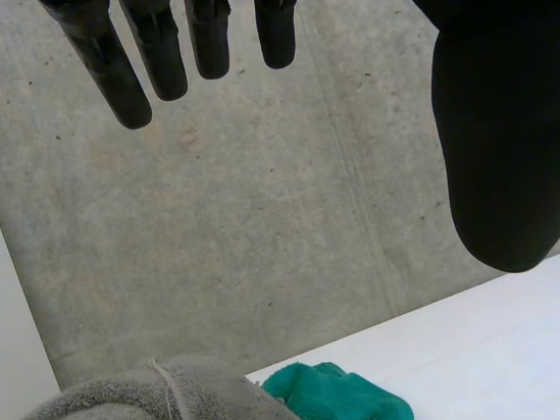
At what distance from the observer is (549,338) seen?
49.6 cm

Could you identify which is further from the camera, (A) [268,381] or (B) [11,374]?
(B) [11,374]

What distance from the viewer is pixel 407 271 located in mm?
719

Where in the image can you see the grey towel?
[151,408]

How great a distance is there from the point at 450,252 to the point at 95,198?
62.1 cm

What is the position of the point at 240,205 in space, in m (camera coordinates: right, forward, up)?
(-0.066, 0.674, 0.008)

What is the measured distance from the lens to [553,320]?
1.754 feet

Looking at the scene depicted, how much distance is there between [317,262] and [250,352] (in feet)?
0.63

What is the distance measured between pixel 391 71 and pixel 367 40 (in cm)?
6.9

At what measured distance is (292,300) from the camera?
693 millimetres

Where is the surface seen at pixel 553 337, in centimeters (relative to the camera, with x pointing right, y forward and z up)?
(34.2, 49.6, -16.1)

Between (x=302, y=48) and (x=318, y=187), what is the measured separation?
0.24 metres

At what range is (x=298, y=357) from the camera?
686 mm

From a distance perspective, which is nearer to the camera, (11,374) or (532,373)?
(532,373)

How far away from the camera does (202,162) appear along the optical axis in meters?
0.66

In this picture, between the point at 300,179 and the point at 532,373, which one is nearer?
the point at 532,373

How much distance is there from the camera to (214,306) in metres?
0.68

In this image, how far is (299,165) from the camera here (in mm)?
685
